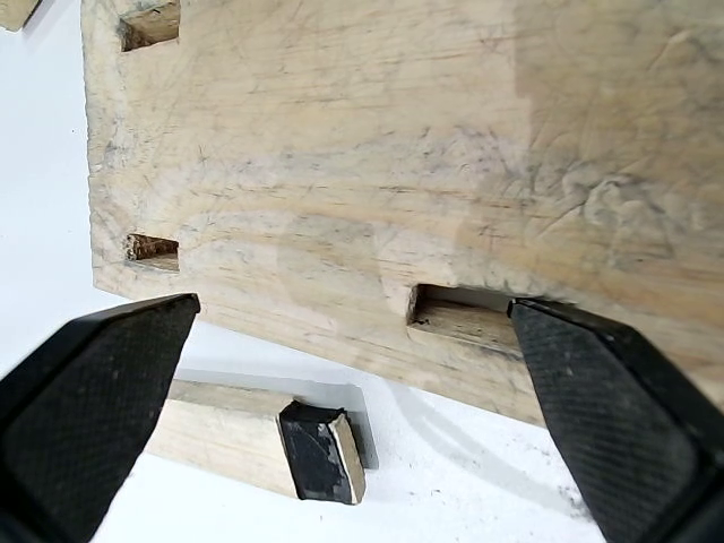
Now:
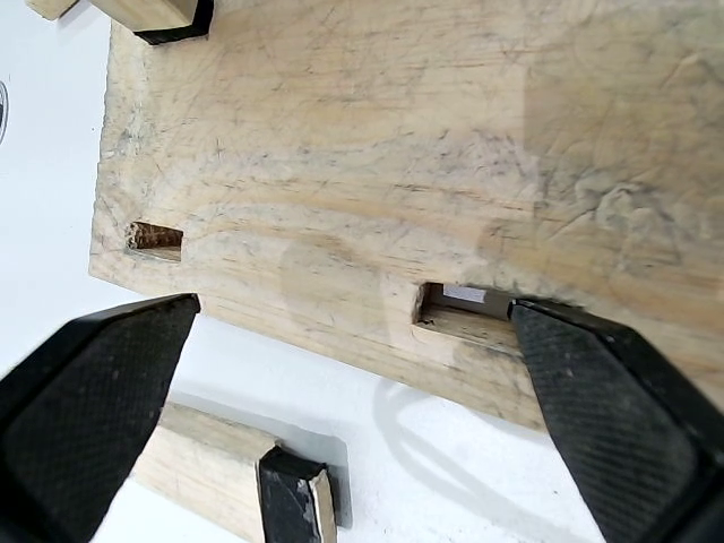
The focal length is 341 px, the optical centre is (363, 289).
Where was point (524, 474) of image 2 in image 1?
hidden
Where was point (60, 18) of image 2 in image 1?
[24, 28]
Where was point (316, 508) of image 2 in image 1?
[339, 449]
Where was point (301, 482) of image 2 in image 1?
[321, 426]
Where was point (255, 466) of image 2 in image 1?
[275, 420]
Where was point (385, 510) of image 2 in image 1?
[407, 445]
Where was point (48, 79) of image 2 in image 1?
[22, 91]
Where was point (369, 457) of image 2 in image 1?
[385, 398]
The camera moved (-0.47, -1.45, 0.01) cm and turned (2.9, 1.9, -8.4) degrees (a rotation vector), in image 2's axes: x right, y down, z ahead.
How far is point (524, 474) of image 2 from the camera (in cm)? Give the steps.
Match in image 1: hidden, so can't triangulate
Estimated depth ~ 10.8 cm
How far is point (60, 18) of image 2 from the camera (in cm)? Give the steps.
Match in image 1: (24, 28)
Lens distortion: too large to triangulate
Estimated depth ~ 21.7 cm
